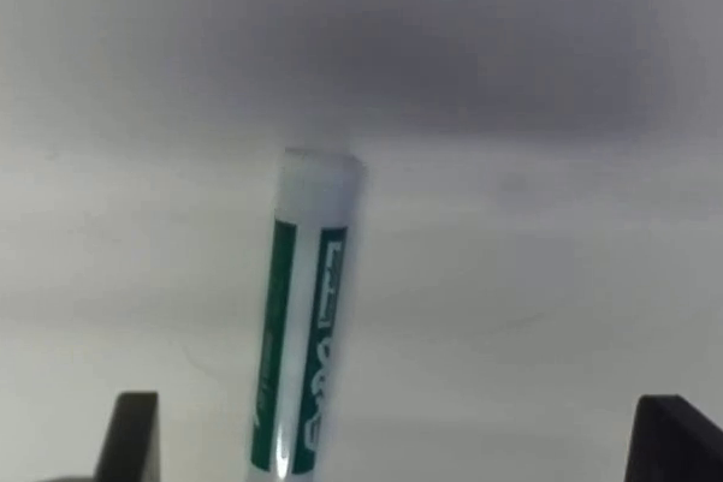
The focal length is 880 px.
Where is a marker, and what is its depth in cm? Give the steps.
Pixel: (294, 370)
Endpoints: (258, 366), (330, 375)
Size in the image = sqrt((330 - 258)^2 + (375 - 366)^2) = 73 px
Real size: about 2.0 cm
Depth = focal length * real size / size in the image = 880 * 2.0 / 73 = 24.1 cm
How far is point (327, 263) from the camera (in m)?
0.23
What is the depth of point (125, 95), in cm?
21.7
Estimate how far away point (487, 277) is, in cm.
23.5
